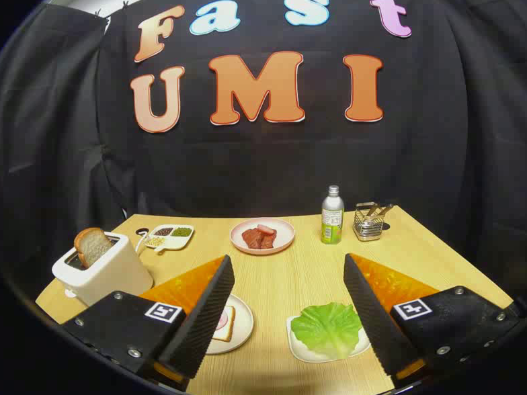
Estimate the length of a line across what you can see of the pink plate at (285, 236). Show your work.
Actual size ≈ 20.3 cm
Edges: (230, 236), (294, 236)
Apparent size = 294 - 230 = 64 px
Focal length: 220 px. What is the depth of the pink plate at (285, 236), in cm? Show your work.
Depth = focal length * actual size / apparent size = 220 * 20.3 / 64 = 69.8 cm
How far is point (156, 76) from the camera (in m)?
0.790
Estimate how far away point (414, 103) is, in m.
0.760
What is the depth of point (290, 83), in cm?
77.3
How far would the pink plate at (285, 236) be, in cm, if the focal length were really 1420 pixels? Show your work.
Depth = focal length * actual size / apparent size = 1420 * 20.3 / 64 = 450.4 cm
